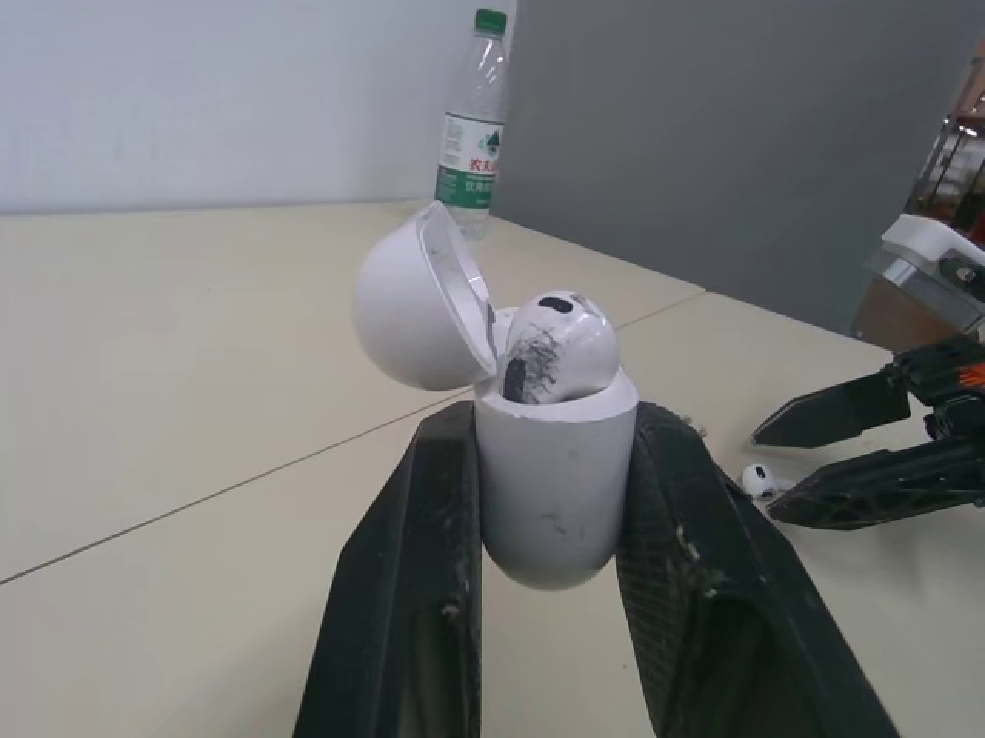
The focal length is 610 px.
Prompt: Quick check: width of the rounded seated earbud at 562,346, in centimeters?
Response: 1.4 centimeters.

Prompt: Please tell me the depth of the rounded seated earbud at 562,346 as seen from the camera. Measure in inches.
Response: 2.8 inches.

